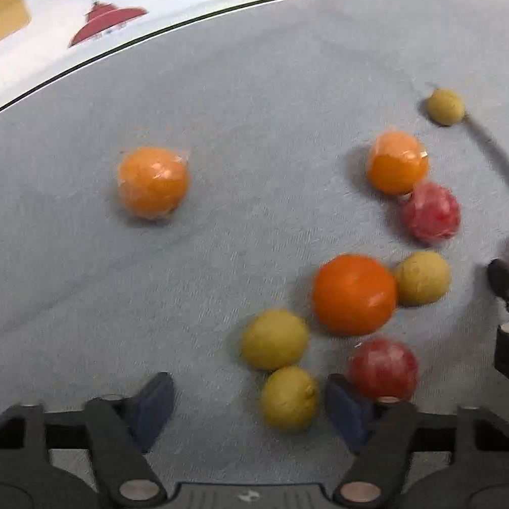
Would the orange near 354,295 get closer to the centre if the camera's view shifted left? no
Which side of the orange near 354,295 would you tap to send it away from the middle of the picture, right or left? left
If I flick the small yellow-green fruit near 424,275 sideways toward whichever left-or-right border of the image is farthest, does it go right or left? left
